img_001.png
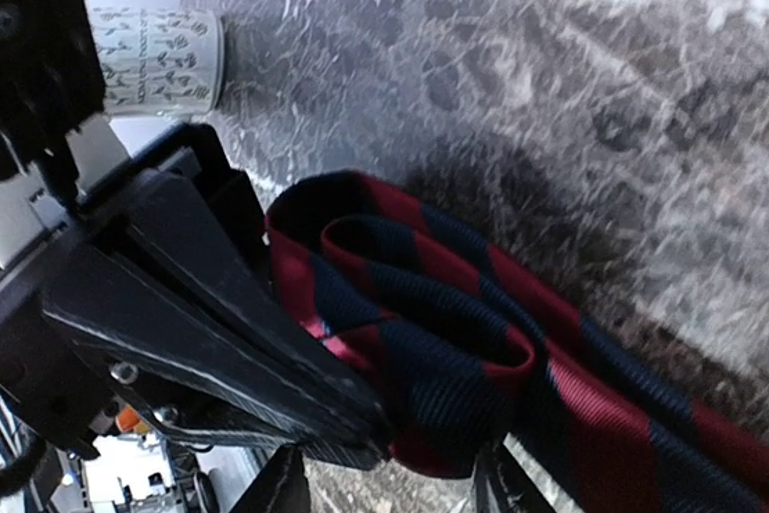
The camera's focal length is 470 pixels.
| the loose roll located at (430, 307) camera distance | 11 cm |
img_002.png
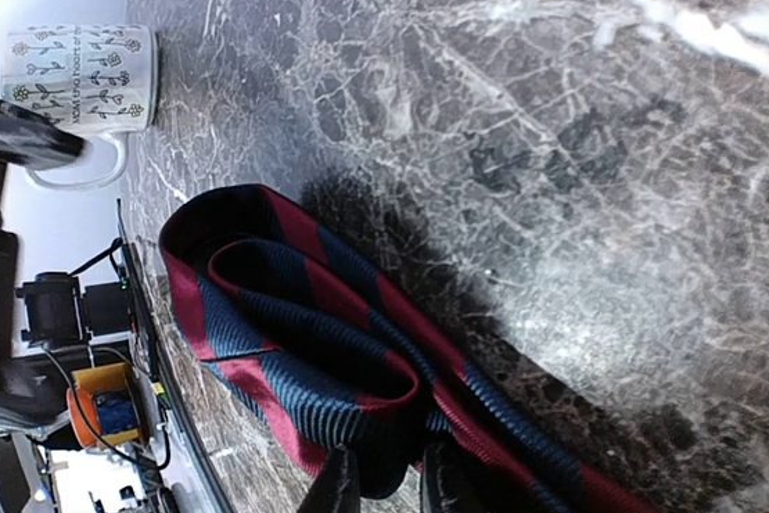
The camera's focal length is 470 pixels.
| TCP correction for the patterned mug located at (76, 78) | left: 22 cm and up: 6 cm |
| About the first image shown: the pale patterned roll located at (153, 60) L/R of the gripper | left |
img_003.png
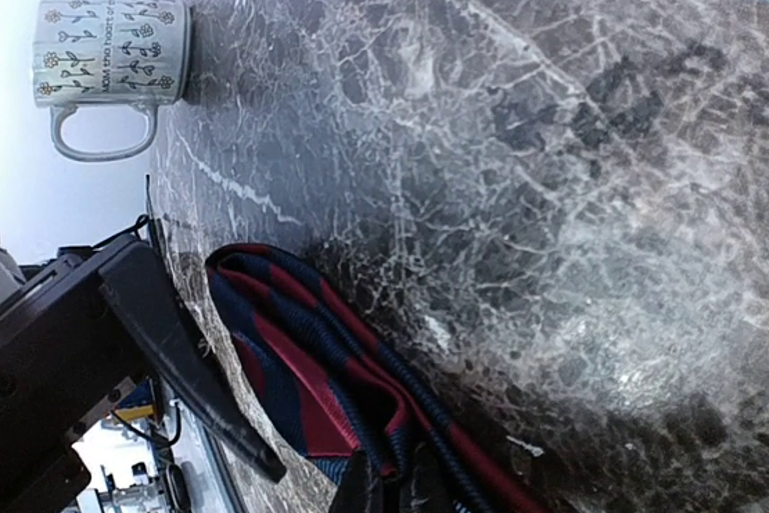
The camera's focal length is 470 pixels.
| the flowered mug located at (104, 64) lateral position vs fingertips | left: 20 cm |
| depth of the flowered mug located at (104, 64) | 28 cm |
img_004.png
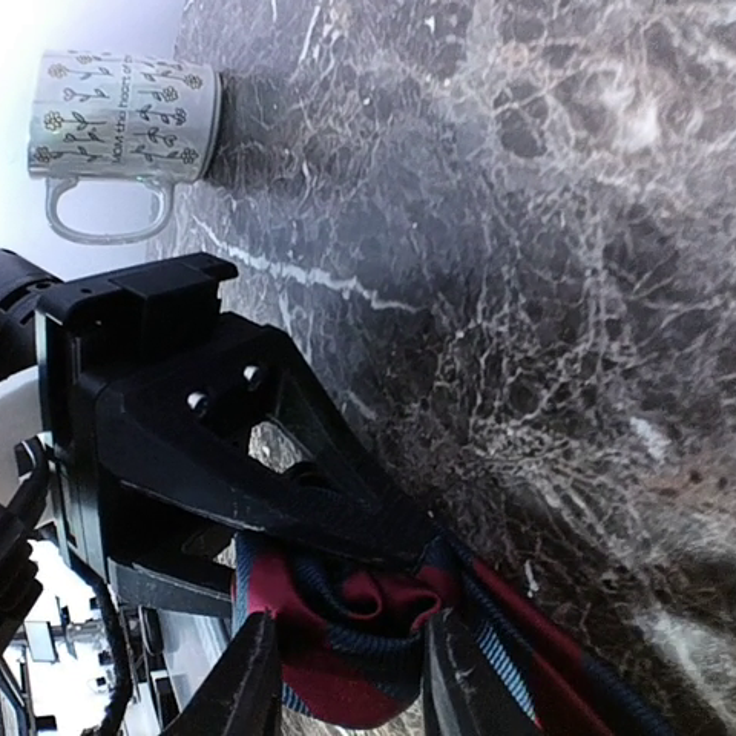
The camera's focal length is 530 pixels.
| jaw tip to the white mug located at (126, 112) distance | 30 cm |
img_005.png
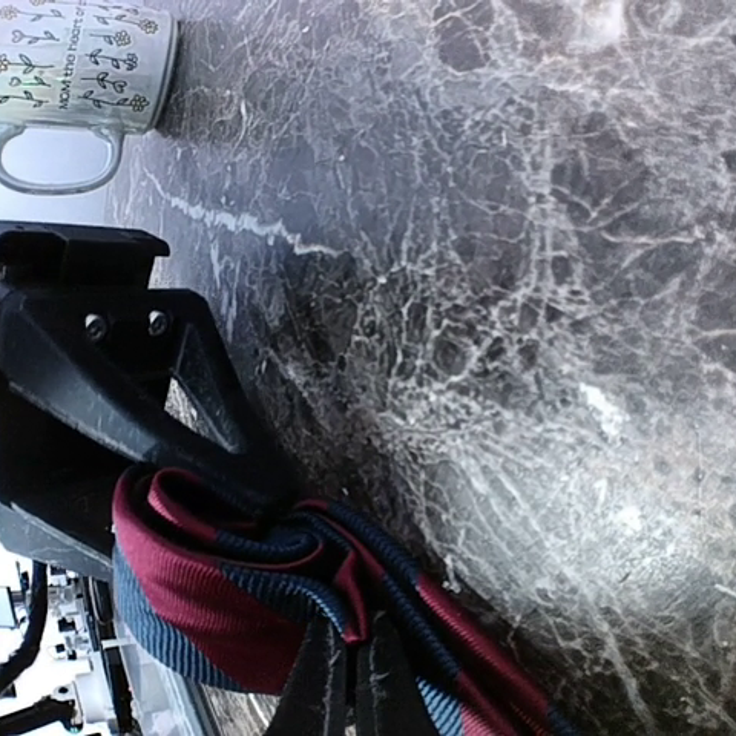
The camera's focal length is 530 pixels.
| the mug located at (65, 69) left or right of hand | left |
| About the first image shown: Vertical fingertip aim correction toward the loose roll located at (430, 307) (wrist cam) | up |
